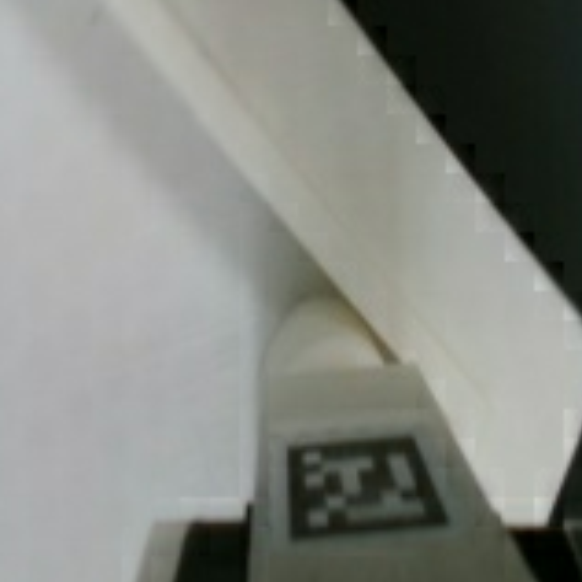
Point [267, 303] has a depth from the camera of 14.6cm.
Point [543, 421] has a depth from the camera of 12.7cm.
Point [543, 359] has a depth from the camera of 12.6cm.
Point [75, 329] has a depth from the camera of 14.3cm.
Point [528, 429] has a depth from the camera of 12.7cm.
